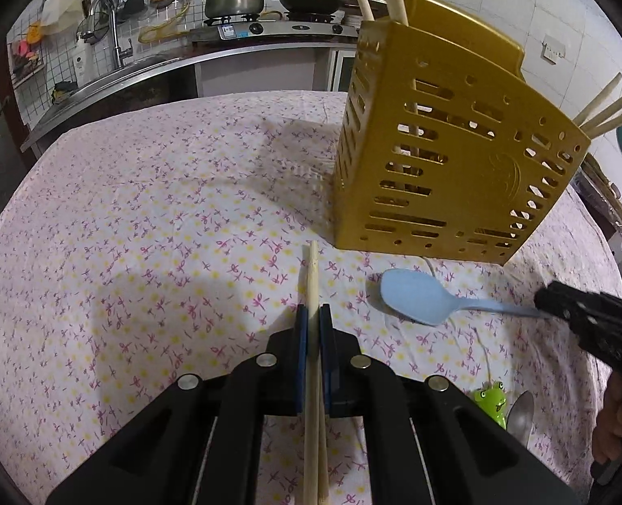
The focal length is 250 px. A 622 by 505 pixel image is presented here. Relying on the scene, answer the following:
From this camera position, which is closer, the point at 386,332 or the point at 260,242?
the point at 386,332

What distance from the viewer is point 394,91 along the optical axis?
8.0 cm

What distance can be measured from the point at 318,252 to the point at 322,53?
111.0cm

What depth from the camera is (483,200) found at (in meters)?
0.119

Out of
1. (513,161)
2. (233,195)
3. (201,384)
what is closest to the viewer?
(201,384)

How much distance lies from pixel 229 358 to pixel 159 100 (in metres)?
0.908

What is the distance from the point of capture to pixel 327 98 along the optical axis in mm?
302

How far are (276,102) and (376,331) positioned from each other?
0.946 feet

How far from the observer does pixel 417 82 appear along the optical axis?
0.075 metres

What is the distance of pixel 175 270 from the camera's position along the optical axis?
0.445 feet

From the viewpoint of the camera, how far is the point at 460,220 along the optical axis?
5.26 inches

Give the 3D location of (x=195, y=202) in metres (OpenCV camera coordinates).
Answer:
(-0.085, -0.037, 0.168)

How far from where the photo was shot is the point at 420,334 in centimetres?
12.9

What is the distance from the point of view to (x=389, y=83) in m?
0.077

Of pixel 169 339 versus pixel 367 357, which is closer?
pixel 367 357

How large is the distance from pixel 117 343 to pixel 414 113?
7.41 inches

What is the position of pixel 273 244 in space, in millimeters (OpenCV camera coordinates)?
(-23, -5, 155)

